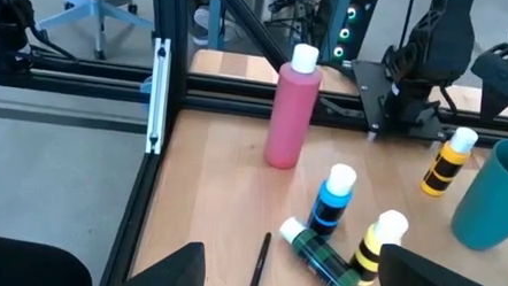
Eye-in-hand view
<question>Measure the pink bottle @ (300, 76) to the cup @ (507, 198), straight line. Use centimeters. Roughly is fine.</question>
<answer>26</answer>
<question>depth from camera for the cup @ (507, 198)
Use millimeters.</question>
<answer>391</answer>
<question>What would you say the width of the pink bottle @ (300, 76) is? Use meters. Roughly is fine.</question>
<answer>0.05</answer>
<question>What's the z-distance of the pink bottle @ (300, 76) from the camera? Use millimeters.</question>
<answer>419</answer>
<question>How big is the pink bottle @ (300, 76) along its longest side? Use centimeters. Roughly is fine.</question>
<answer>16</answer>
